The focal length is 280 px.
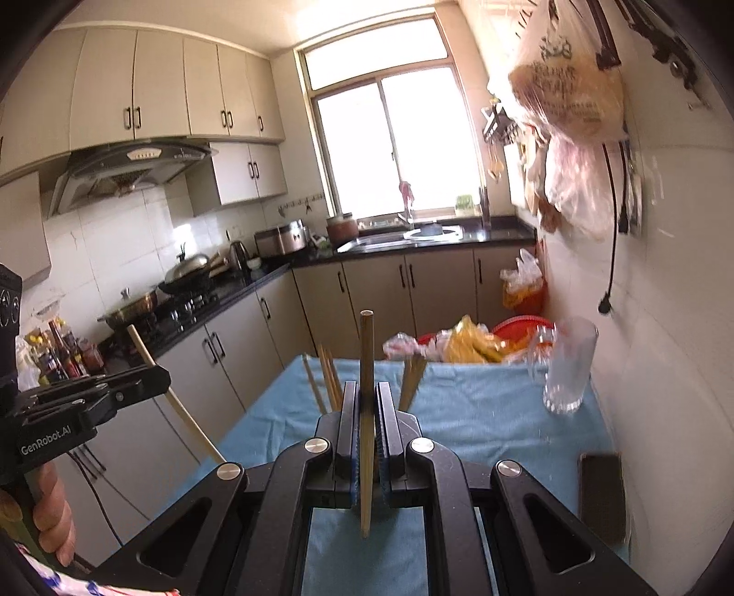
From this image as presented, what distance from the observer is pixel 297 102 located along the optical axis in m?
1.69

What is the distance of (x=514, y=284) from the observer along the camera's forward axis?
3.632 feet

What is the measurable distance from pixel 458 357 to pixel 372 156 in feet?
5.51

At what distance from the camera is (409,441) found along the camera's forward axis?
8.2 centimetres

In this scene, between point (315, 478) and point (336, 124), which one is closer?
point (315, 478)

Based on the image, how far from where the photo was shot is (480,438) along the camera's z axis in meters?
0.40

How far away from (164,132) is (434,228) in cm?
160.9

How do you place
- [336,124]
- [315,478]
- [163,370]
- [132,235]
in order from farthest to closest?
[336,124], [132,235], [163,370], [315,478]

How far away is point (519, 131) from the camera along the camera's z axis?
978 mm

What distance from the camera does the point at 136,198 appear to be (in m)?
1.12

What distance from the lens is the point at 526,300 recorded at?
1100 millimetres

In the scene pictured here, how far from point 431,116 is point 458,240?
3.417ft

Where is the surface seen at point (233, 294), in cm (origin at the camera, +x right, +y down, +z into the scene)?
(-65.2, -11.5, 132.5)

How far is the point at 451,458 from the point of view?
0.238 feet

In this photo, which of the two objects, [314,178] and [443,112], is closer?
[443,112]

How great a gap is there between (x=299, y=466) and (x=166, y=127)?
1608 mm

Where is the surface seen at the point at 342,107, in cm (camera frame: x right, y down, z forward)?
(-15.2, -161.2, 172.8)

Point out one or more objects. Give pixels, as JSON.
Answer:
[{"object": "glass mug", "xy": [566, 371]}, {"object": "black phone", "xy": [601, 495]}]
